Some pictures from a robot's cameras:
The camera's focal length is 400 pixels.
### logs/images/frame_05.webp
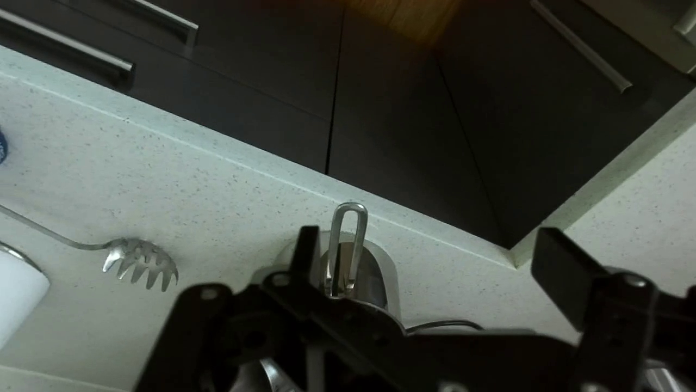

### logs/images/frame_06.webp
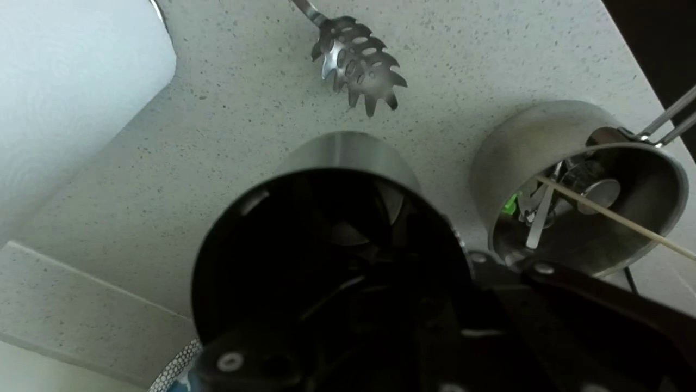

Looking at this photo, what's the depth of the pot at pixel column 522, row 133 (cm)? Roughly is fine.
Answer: ~37 cm
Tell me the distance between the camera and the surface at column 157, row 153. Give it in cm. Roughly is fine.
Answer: ~42 cm
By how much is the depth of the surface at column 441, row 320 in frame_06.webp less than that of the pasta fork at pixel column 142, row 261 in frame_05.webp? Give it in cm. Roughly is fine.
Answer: 41 cm
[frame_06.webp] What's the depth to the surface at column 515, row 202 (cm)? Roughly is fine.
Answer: ~45 cm
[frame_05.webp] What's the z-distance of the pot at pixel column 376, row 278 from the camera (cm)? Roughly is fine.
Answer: ~44 cm
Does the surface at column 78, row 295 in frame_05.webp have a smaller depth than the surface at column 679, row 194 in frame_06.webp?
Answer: nope
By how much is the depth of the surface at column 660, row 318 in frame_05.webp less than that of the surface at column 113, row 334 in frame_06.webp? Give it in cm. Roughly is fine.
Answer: 41 cm
